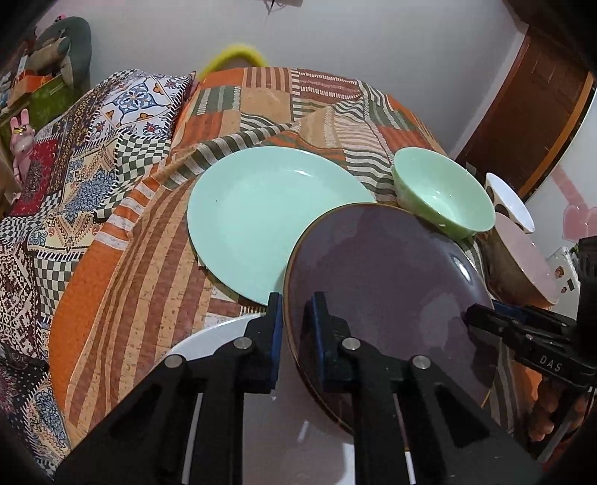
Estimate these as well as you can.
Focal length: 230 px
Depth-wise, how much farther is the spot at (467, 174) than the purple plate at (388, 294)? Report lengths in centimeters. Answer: 9
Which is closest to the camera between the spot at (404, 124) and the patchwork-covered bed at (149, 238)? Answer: patchwork-covered bed at (149, 238)
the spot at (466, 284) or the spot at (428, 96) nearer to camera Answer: spot at (466, 284)
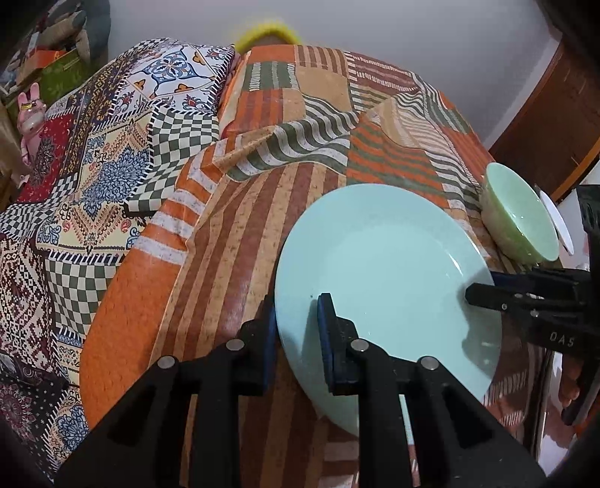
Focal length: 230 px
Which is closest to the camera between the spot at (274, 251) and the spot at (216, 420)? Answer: spot at (216, 420)
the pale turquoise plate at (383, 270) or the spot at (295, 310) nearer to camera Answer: spot at (295, 310)
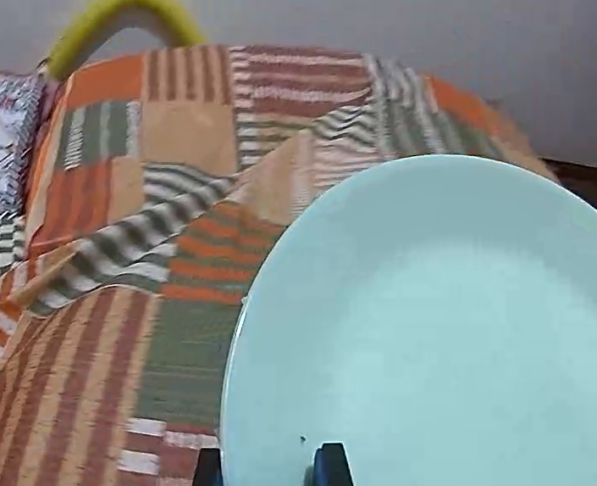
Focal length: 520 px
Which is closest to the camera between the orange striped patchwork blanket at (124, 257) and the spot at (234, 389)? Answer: spot at (234, 389)
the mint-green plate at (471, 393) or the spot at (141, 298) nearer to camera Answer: mint-green plate at (471, 393)
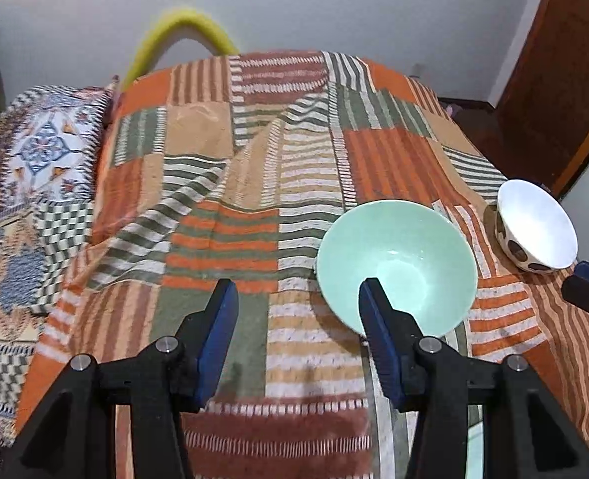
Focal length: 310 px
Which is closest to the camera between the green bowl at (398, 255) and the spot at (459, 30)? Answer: green bowl at (398, 255)
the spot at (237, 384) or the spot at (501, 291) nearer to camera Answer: spot at (237, 384)
